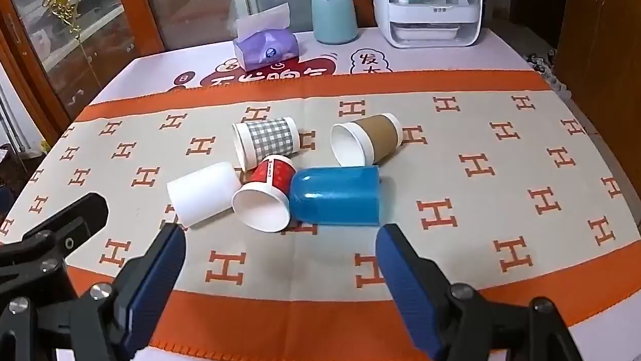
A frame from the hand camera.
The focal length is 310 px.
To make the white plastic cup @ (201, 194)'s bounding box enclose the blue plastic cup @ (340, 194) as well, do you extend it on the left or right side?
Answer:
right
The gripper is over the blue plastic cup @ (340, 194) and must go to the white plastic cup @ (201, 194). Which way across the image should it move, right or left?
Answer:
left
